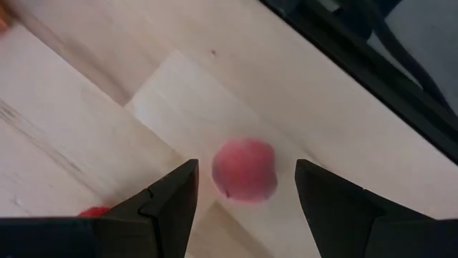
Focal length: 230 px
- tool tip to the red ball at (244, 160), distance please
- approximately 1.5 cm
